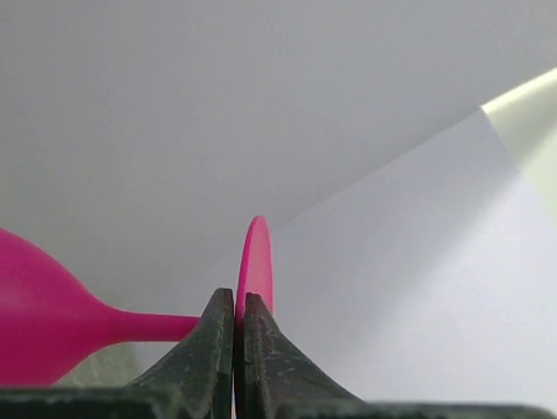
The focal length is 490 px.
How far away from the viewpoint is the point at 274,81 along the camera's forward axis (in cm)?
50.2

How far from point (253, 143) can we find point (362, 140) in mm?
261

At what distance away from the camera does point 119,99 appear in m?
0.394

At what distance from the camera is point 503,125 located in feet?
3.268

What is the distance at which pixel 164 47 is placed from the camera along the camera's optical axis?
366 mm

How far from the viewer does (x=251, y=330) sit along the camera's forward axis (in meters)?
0.116

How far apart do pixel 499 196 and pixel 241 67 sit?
70.1 centimetres

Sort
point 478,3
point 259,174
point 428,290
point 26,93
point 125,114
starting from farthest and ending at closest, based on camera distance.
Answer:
point 428,290 → point 259,174 → point 478,3 → point 125,114 → point 26,93

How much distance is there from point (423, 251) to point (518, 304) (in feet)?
0.647

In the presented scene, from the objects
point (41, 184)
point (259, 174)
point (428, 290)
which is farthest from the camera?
point (428, 290)

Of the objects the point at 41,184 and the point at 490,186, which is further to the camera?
the point at 490,186

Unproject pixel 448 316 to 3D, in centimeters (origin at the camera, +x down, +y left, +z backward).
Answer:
(20.8, -32.8, -94.9)

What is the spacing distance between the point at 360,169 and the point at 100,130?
2.022 feet

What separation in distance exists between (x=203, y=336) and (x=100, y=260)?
663mm

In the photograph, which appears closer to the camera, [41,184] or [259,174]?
[41,184]

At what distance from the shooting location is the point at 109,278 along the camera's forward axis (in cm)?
80.9

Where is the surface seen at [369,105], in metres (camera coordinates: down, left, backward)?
(-0.142, -0.125, -0.690)

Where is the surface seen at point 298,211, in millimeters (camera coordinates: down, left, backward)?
(5, -40, -1001)

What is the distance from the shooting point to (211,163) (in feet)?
1.964

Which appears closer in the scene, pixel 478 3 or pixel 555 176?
pixel 478 3

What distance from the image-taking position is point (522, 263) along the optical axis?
3.096 ft

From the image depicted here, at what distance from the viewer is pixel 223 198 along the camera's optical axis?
734mm

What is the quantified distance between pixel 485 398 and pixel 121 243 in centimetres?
72.9
